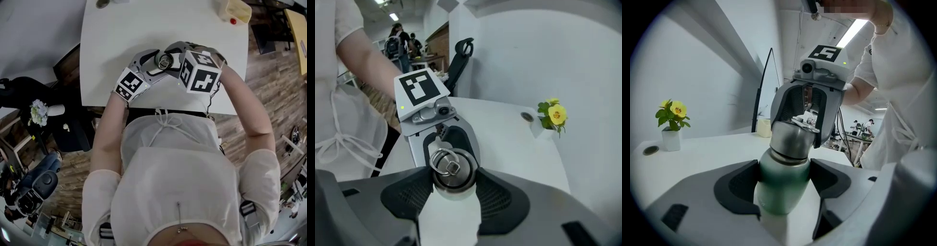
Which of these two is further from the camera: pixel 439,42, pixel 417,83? pixel 439,42
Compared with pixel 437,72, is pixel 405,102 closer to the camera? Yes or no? yes
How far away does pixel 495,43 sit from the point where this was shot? 646 mm
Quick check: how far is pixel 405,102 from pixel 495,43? 925 mm
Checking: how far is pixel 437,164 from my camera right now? 92 mm
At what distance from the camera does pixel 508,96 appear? 731 mm
